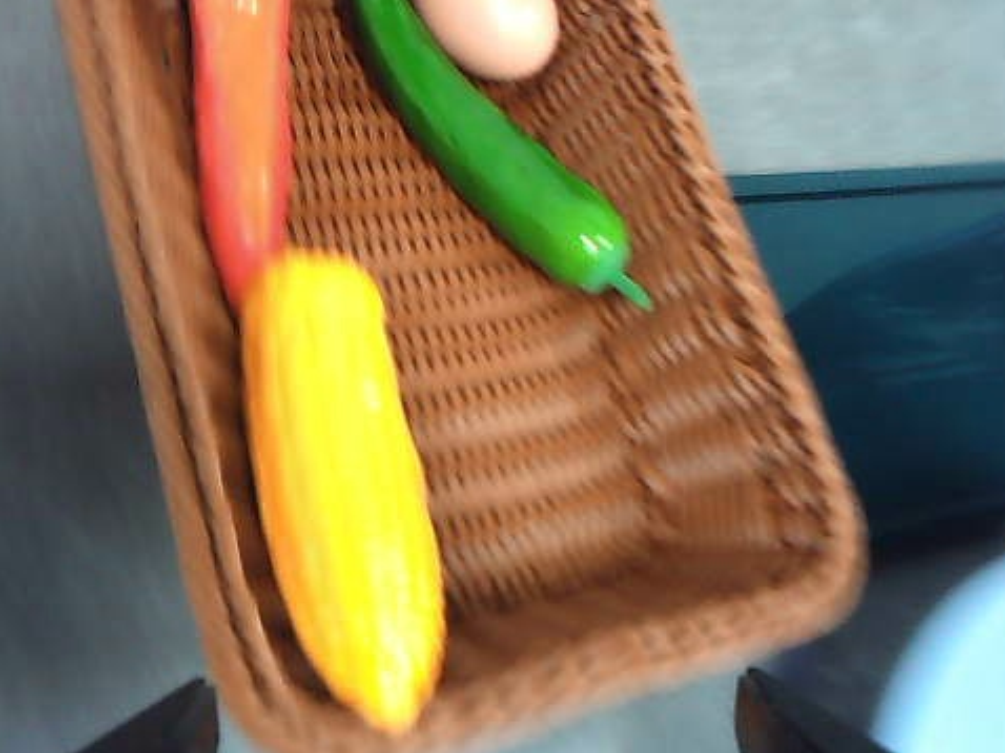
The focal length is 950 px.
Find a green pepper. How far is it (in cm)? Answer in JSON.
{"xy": [488, 146], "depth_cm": 33.4}
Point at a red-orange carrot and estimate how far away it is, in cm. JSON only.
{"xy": [240, 112], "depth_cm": 29.3}
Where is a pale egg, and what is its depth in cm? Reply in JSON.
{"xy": [482, 9], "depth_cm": 34.1}
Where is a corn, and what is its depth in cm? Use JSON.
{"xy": [339, 480], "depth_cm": 24.7}
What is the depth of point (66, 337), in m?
0.306
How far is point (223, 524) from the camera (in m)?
0.240
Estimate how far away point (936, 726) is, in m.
0.354
